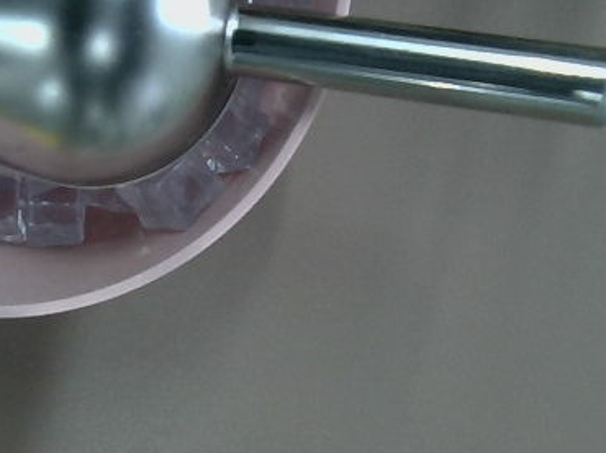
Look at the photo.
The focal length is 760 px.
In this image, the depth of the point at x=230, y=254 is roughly 31 centimeters.
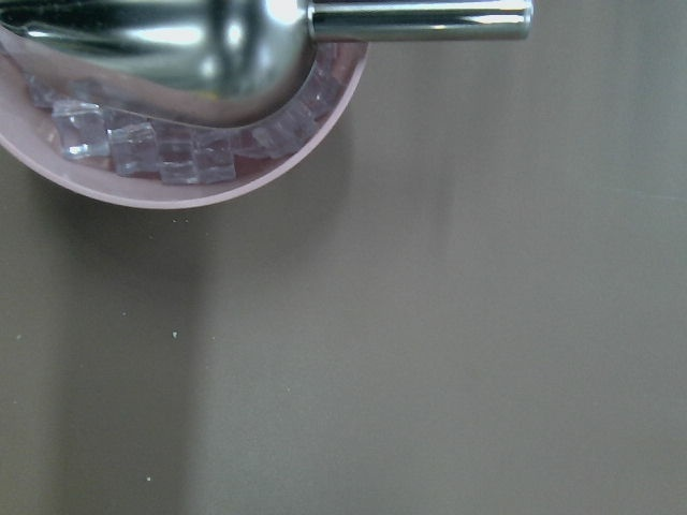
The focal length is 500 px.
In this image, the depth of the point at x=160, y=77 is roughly 23 centimeters.
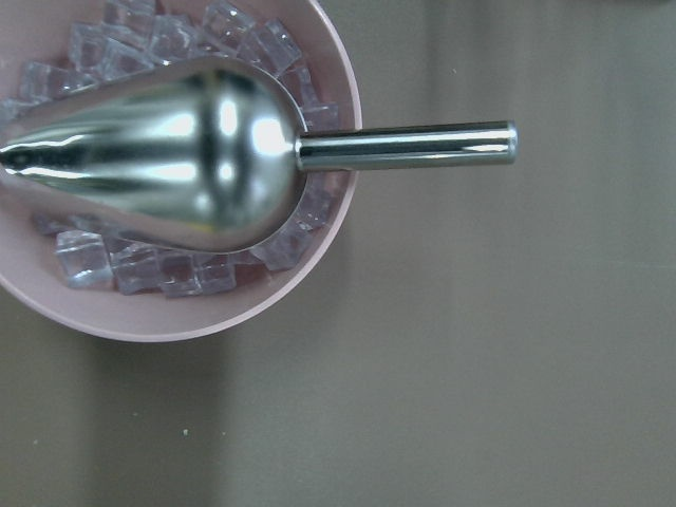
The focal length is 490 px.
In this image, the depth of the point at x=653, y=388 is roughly 34 centimeters.
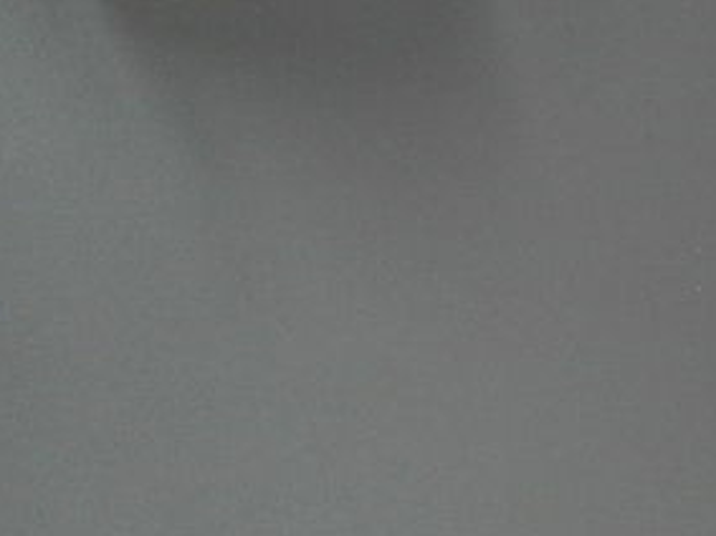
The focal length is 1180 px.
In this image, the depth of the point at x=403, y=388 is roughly 35 centimeters.
